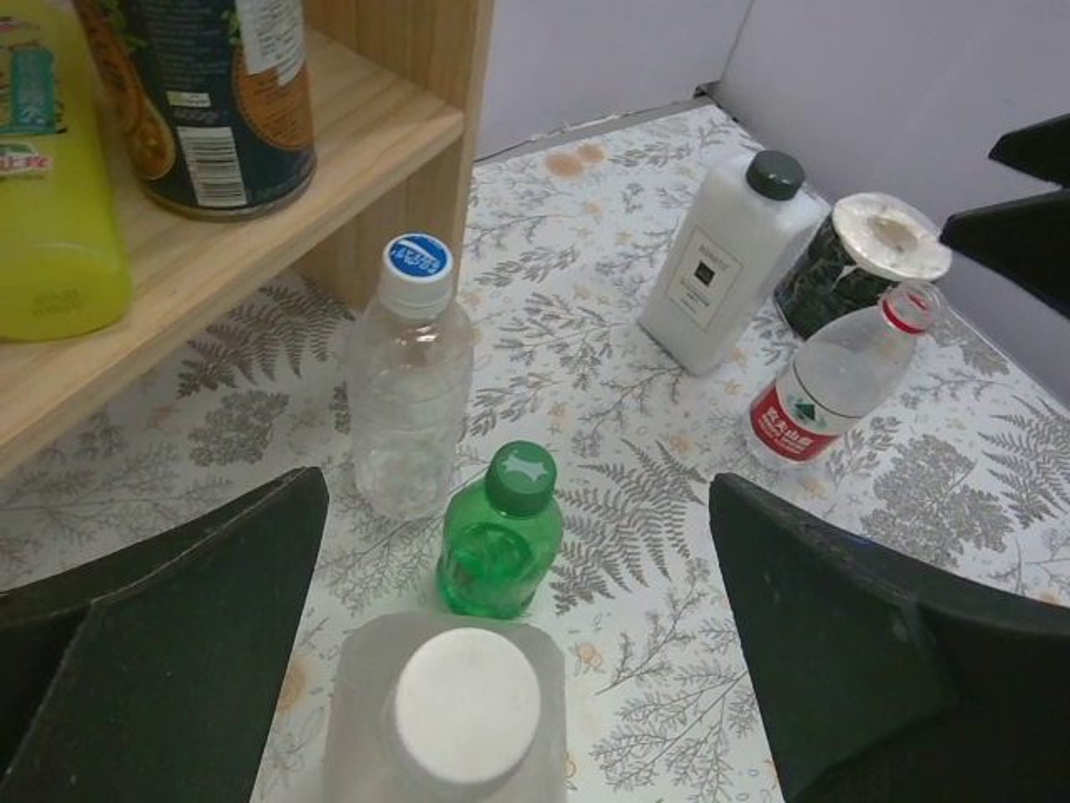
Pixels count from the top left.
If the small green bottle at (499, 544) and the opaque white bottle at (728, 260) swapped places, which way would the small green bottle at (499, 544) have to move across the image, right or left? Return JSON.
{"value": "right"}
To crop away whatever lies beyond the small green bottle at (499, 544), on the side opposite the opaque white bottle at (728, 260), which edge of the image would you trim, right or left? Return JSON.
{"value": "left"}
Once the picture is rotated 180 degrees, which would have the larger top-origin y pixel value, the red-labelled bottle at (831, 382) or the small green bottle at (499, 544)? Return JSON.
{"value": "the red-labelled bottle"}
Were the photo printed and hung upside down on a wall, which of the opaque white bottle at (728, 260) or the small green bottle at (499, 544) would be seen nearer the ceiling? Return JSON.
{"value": "the small green bottle"}
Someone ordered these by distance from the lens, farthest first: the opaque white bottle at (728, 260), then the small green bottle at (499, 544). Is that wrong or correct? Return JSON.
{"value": "correct"}
